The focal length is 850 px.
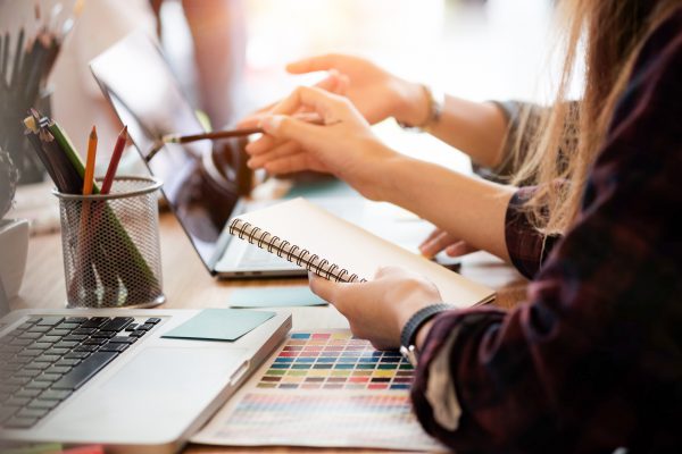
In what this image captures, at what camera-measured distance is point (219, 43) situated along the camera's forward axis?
182 cm

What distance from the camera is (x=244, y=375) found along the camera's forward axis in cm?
76

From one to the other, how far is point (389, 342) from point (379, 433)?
14 centimetres

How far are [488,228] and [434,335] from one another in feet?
1.44

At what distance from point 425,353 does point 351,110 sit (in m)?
0.55

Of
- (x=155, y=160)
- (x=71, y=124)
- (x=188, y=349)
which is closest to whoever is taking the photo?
(x=188, y=349)

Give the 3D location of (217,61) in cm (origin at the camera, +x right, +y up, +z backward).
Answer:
(-26, 35, -181)

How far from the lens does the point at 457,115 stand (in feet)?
4.65

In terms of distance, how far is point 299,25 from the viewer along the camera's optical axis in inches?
111

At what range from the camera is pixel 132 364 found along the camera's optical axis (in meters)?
0.75

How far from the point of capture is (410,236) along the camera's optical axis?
123 cm

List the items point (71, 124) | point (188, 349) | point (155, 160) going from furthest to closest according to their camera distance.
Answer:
point (71, 124)
point (155, 160)
point (188, 349)

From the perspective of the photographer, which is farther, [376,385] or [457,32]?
[457,32]

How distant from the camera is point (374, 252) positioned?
38.2 inches

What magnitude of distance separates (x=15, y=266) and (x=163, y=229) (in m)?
0.34

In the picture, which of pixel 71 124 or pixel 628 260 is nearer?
pixel 628 260

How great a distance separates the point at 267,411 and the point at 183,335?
0.16m

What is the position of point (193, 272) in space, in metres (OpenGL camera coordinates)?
(-0.20, -0.06, -1.13)

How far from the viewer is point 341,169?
1139 mm

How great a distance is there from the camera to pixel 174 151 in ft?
3.83

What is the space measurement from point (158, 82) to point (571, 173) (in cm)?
60

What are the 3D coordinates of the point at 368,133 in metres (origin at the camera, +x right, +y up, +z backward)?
(0.04, 0.12, -1.13)

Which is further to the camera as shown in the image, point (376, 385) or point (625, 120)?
point (376, 385)
